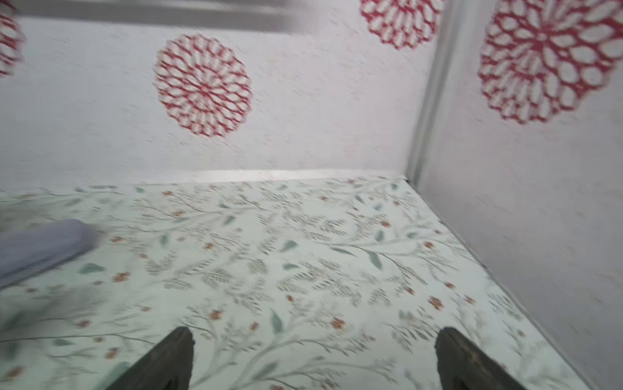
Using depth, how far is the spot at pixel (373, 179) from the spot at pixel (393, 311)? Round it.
32 cm

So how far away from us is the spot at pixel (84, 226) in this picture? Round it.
37 cm

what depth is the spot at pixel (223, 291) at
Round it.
32 cm

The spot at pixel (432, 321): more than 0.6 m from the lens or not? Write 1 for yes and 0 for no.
0

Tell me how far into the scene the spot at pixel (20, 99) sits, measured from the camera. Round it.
45 cm

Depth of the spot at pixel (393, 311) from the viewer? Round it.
30 cm

